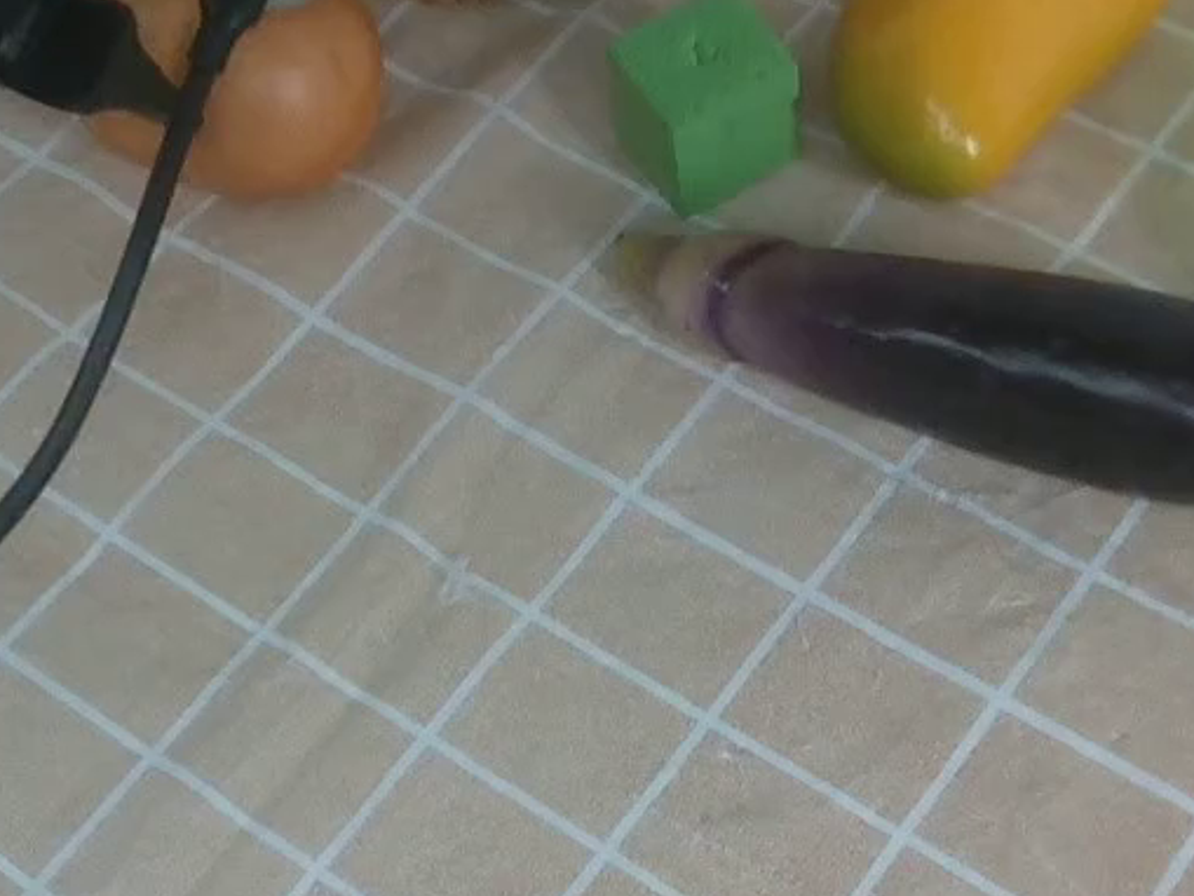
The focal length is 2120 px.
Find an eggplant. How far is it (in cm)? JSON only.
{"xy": [1113, 383], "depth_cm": 45.9}
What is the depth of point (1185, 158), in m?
0.533
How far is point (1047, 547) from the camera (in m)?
0.480
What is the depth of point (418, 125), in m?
0.566
